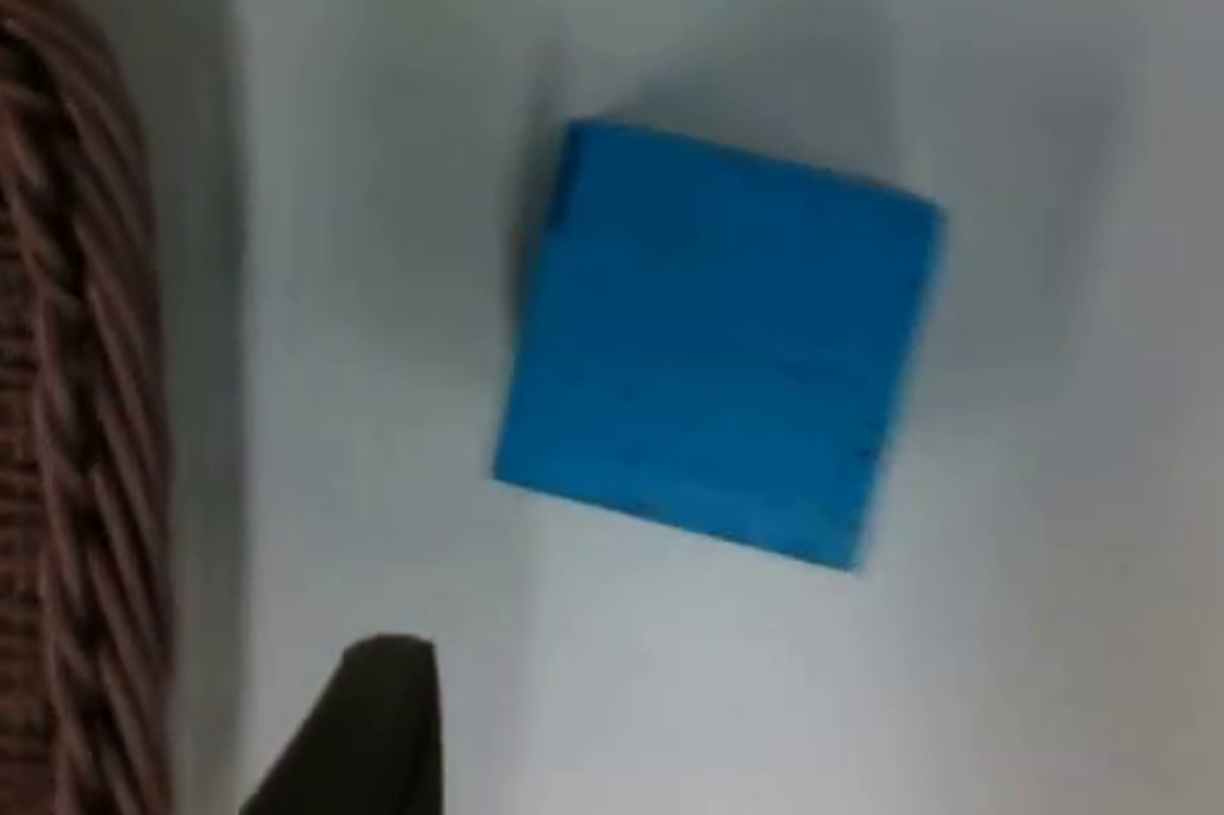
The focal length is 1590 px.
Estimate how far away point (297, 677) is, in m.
0.27
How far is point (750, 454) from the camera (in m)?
0.21
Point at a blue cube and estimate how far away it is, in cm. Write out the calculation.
Position in the image: (722, 344)
Edges: (523, 288), (901, 387)
Size in the image = √((901 - 523)² + (387 - 288)²) = 391 px
Actual size ≈ 5.1 cm
Depth = focal length × actual size / size in the image = 1590 × 5.1 / 391 = 20.7 cm
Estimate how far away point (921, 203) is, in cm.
20.6
